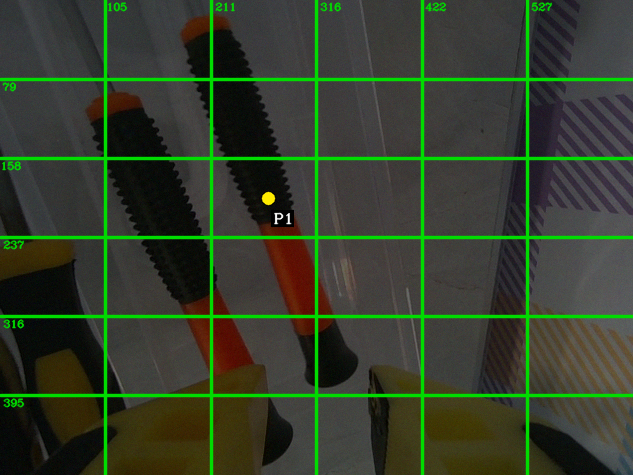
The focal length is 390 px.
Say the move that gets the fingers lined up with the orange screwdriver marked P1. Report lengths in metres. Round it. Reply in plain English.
Shift 0.01 m left and 0.04 m up.
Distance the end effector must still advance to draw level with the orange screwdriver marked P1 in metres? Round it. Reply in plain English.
About 0.02 m, forward only.
